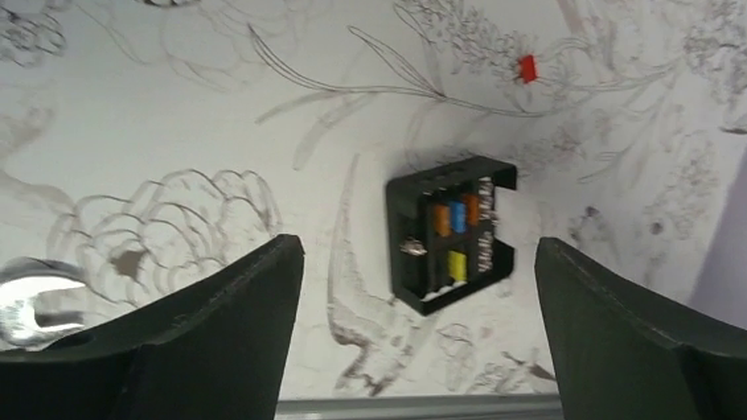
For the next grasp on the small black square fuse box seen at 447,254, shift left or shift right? Right.
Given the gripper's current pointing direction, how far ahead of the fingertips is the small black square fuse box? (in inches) Roughly 3.9 inches ahead of the tips.
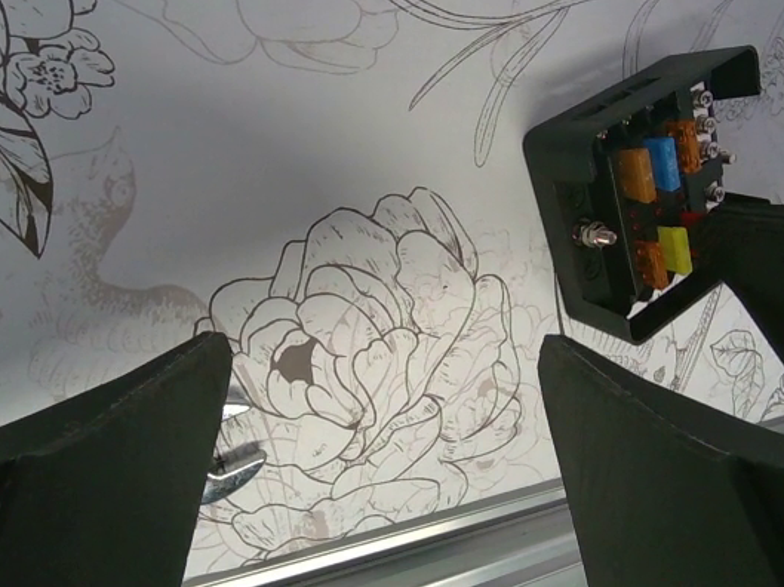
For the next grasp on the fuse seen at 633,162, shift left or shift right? Right.
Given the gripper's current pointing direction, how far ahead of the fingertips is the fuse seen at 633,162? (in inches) Roughly 2.9 inches ahead of the tips.
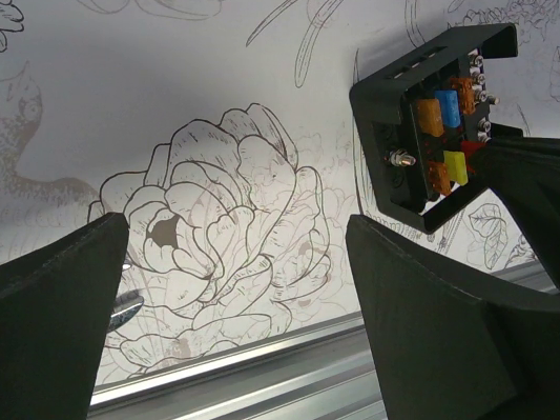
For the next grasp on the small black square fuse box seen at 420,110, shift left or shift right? Right.
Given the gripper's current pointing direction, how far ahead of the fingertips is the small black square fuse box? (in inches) Roughly 2.8 inches ahead of the tips.
